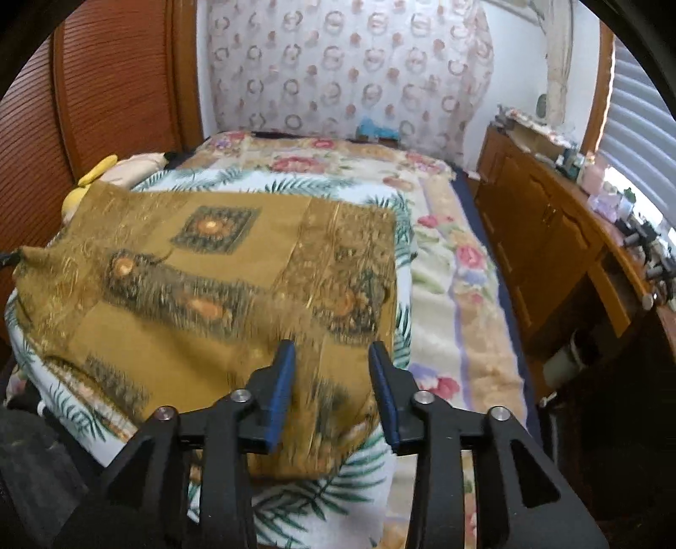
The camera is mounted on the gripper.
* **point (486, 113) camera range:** 1.475 m
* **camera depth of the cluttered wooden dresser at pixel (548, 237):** 0.909 m
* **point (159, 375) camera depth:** 0.162 m
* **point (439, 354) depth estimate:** 0.486 m
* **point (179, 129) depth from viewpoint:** 1.126 m
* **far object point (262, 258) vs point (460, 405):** Point (460, 405)
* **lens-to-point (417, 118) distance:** 1.645 m
